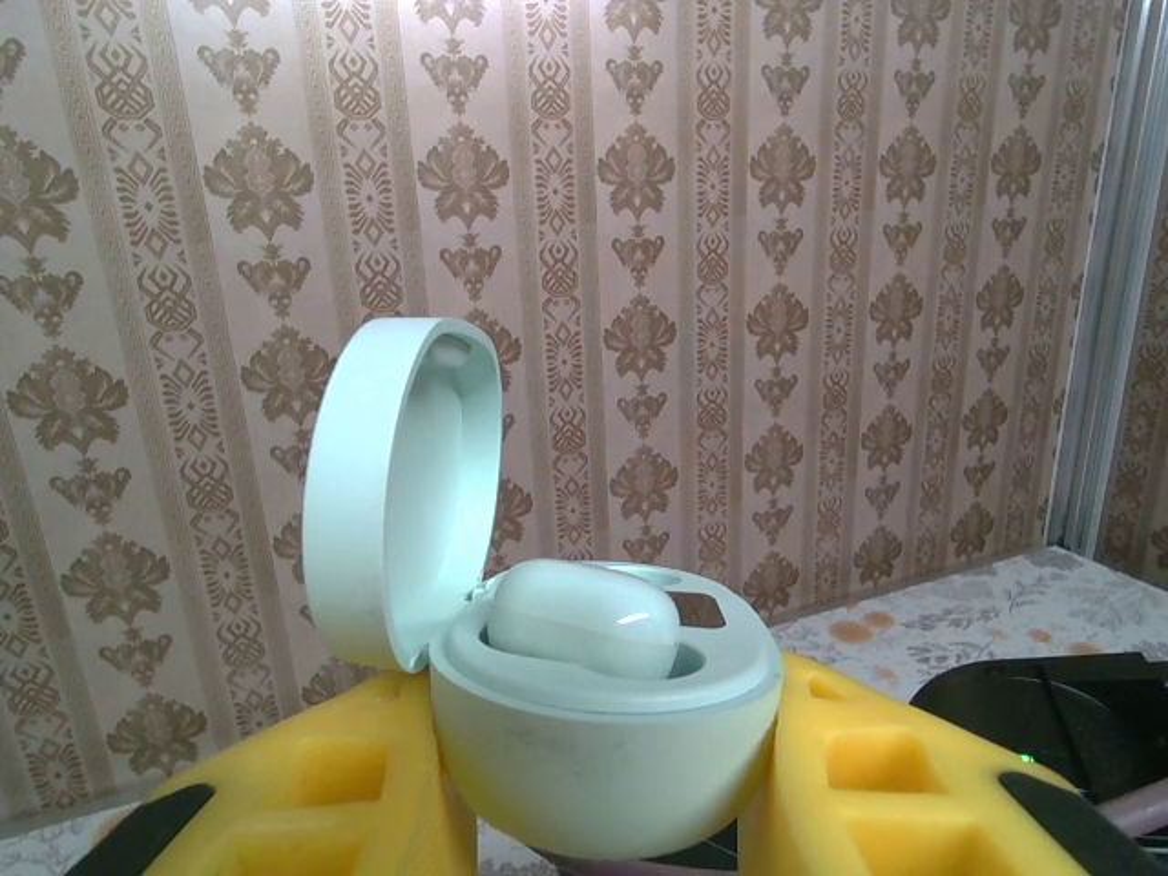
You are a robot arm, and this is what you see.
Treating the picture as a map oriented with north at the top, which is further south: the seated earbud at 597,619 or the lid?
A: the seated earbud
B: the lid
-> A
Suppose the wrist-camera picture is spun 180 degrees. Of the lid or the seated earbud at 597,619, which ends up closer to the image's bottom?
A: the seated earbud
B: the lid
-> B
